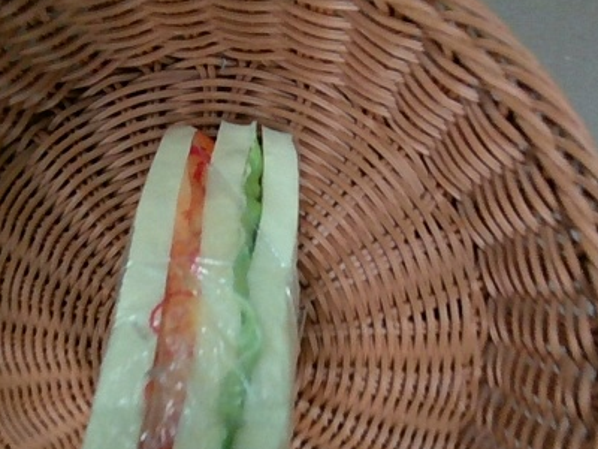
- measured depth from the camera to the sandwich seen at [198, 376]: 0.165 meters
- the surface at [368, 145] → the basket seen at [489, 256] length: 0.059 meters
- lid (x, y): Not in this picture
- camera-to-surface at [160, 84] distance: 0.211 meters
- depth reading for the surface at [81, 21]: 0.189 meters
